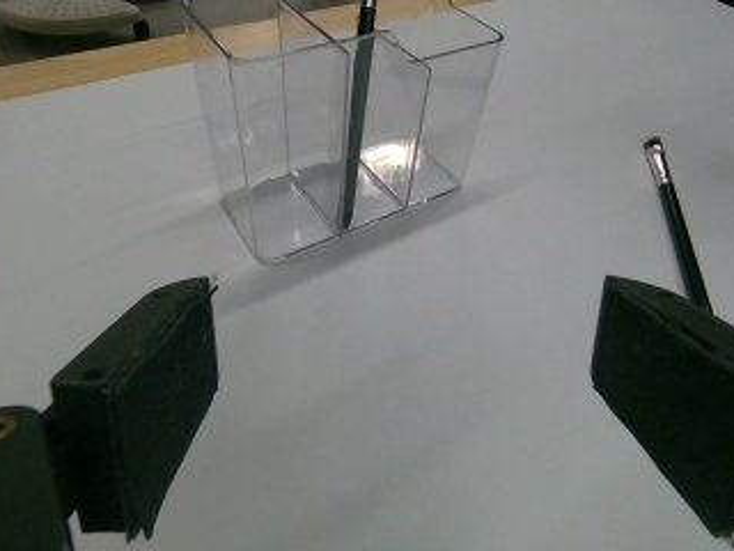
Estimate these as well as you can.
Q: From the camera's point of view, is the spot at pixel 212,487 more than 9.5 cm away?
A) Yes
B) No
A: A
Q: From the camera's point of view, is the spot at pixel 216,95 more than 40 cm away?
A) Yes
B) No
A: B
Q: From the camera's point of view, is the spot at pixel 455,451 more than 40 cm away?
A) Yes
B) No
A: B
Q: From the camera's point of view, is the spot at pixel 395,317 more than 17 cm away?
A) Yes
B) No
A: A
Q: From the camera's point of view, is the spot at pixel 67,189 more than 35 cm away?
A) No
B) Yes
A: A
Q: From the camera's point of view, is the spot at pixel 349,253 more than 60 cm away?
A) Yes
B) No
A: B
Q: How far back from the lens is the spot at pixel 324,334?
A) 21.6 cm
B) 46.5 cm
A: A
